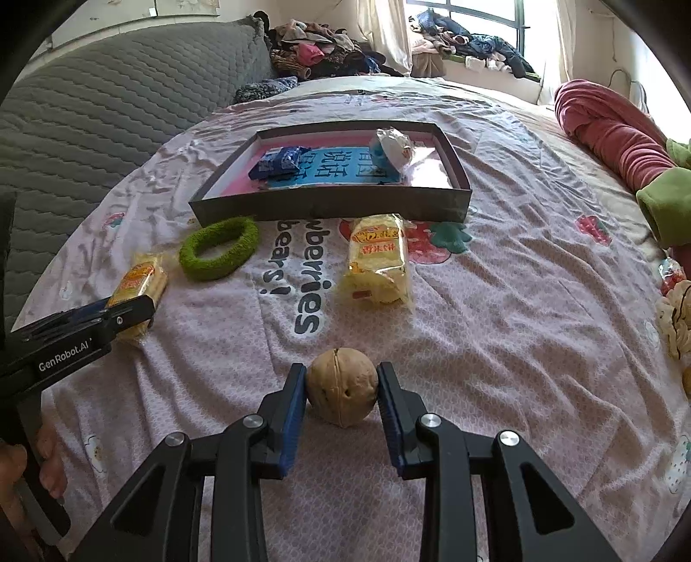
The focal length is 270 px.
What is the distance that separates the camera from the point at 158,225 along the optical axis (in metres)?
0.285

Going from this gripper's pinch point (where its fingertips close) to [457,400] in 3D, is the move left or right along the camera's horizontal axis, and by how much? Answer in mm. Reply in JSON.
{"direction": "right", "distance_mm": 59}

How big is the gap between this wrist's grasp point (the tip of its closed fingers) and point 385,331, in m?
0.040

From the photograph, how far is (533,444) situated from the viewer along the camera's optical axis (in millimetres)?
103

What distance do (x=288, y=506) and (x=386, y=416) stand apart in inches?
2.74

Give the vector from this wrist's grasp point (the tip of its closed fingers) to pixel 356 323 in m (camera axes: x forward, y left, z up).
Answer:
(0.034, -0.007, 0.024)

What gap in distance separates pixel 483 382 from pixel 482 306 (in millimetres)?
56

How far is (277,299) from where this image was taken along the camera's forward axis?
0.187 meters

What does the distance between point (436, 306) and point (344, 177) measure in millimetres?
209

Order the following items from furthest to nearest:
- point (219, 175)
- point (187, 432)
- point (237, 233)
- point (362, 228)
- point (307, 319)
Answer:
point (219, 175), point (237, 233), point (362, 228), point (307, 319), point (187, 432)

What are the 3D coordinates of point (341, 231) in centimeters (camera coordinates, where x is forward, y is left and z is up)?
(23.5, 0.1, 6.4)

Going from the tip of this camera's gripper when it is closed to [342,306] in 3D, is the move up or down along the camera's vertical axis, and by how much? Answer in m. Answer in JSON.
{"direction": "up", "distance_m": 0.034}

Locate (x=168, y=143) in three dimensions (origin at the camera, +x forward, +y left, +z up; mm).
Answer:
(508, 474, 431)

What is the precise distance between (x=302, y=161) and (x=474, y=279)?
0.286 m

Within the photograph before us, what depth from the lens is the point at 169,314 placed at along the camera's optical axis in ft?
0.609

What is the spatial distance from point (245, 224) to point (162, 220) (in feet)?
0.569

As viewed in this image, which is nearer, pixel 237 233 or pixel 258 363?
pixel 258 363

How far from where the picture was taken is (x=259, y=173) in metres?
0.306

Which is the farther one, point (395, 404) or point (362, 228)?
point (362, 228)

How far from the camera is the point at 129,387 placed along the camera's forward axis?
146mm

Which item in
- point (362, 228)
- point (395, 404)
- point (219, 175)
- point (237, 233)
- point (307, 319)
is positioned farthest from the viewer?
point (219, 175)

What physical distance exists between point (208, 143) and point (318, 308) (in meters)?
0.551

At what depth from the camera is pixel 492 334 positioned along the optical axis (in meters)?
0.145

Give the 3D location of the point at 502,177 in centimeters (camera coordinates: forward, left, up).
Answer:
(27.5, -20.9, 16.5)

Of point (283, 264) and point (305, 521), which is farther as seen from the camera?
point (283, 264)

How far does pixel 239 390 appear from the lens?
5.47 inches

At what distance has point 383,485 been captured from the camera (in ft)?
0.336
